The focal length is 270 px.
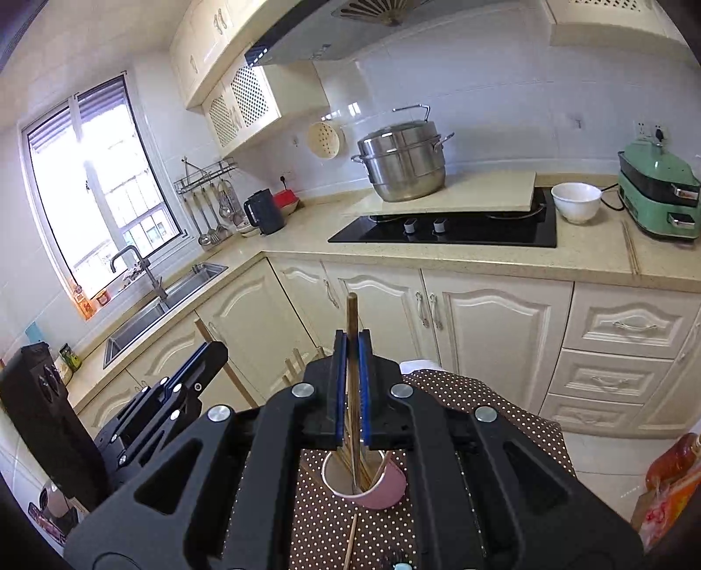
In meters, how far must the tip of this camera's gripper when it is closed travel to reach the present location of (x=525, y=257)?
0.557

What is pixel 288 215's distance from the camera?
1.714 m

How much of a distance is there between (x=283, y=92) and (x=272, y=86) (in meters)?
0.067

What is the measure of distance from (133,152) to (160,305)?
3.387ft

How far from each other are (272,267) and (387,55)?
3.744 feet

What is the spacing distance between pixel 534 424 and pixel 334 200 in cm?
152.8

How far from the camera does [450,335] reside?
793 millimetres

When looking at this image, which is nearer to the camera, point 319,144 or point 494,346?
point 494,346

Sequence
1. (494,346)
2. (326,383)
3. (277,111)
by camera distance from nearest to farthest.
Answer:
1. (326,383)
2. (494,346)
3. (277,111)

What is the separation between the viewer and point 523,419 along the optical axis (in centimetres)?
31.0

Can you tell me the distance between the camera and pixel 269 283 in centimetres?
129.6

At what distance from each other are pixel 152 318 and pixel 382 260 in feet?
3.662

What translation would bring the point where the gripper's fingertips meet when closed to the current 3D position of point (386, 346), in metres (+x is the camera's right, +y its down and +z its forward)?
(0.138, 0.273, 0.943)

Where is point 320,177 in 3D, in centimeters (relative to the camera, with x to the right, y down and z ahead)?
(-19.6, -56.5, 158.0)

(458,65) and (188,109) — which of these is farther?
(188,109)

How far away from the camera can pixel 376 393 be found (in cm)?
7.7

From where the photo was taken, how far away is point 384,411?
7.1 centimetres

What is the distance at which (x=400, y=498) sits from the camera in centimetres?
27.9

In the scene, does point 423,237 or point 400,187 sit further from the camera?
point 400,187

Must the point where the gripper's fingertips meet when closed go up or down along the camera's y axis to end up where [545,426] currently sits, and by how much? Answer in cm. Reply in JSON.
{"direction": "down", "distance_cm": 20.3}

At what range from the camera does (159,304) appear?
115.2 centimetres

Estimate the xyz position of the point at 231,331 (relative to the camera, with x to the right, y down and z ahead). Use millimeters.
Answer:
(-565, 286, 1152)

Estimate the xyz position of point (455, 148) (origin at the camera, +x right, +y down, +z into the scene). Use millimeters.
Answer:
(431, -509, 996)

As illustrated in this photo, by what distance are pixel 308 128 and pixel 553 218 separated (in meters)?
1.334

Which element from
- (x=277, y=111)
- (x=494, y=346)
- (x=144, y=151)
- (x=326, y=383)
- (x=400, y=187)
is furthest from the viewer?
(x=144, y=151)

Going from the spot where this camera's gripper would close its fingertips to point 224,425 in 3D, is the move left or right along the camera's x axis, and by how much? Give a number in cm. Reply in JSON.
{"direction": "left", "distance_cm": 3.5}

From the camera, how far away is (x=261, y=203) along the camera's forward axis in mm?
1369
